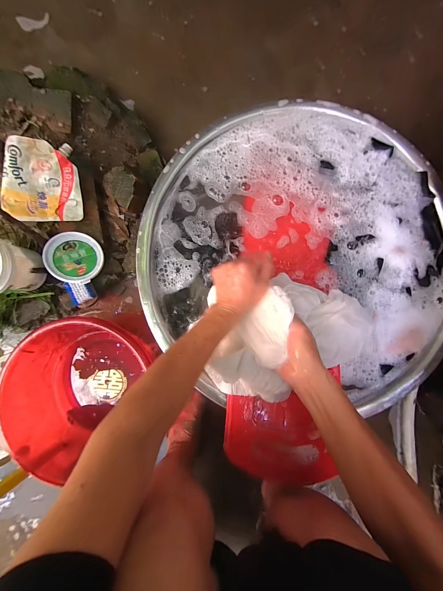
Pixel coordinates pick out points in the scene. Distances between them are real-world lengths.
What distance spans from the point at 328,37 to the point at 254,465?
3.594ft

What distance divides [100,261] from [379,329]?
2.137 ft

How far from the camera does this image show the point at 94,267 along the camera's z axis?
0.558 meters

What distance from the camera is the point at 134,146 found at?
61.5cm

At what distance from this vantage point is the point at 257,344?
13.73 inches

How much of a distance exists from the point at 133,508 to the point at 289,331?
25.9 centimetres

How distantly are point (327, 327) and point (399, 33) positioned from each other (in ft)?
2.981

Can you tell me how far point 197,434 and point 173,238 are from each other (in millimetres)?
467

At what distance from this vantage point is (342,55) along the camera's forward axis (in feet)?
2.086

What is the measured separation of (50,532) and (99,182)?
0.670 m

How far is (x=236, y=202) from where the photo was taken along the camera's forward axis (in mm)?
462

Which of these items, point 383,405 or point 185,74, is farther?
point 185,74

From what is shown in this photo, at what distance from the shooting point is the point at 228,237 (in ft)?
1.506

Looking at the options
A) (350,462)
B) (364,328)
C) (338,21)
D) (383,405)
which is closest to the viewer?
(350,462)

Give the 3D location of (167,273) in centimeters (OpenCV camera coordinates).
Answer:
(-11.2, -4.6, 46.2)

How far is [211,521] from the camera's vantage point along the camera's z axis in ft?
0.923

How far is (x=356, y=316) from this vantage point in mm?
382

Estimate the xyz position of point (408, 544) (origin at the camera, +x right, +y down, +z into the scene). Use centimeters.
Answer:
(18.7, 24.9, 22.2)

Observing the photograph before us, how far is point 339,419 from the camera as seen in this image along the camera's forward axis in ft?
0.936

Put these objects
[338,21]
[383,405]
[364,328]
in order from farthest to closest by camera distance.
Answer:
[338,21] → [383,405] → [364,328]

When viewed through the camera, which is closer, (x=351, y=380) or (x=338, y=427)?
(x=338, y=427)

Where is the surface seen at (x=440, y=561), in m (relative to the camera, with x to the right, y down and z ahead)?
(0.202, 0.246, 0.206)

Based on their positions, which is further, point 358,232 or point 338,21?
point 338,21
